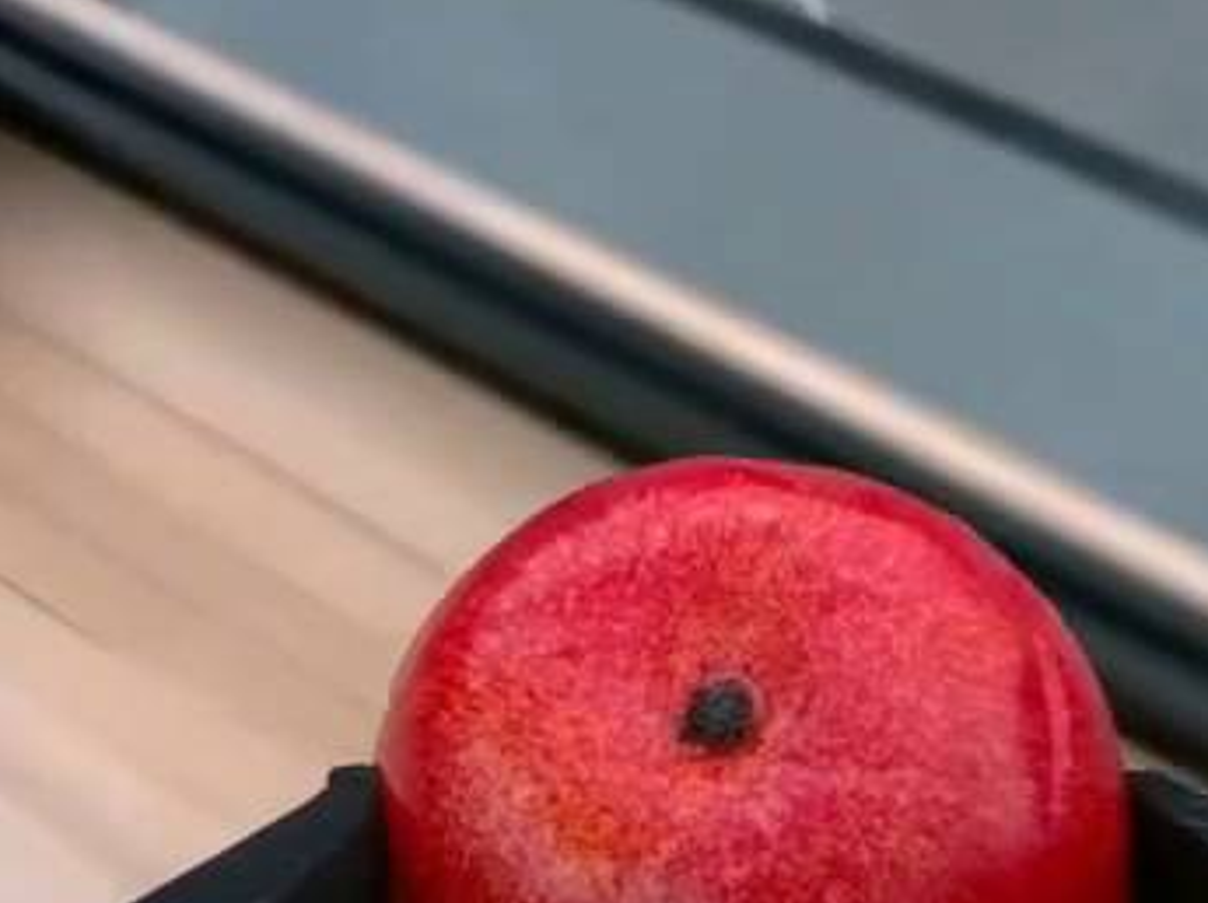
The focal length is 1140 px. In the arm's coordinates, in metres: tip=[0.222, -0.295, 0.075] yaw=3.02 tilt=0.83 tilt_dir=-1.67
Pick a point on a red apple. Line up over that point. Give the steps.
Red apple: pixel (751, 824)
Going straight down, the gripper lands at: (773, 815)
Error right in the picture ≈ -0.003 m
Error up in the picture ≈ -0.007 m
Picture right, in the arm's axes = (cos(yaw), sin(yaw)) = (cos(3.02), sin(3.02)) = (-0.993, 0.121)
Picture up, in the arm's axes = (-sin(yaw), cos(yaw)) = (-0.121, -0.993)
Move = error right × picture right + error up × picture up = -0.003 × (-0.993, 0.121) + (-0.007) × (-0.121, -0.993) = (0.004, 0.007) m
Goal = tip + move = (0.222, -0.295) + (0.004, 0.007) = (0.226, -0.288) m
Distance to move = √(0.004² + 0.007²) = 0.008 m
Already lined up (within 0.02 m)? 0.008 < 0.02, so yes
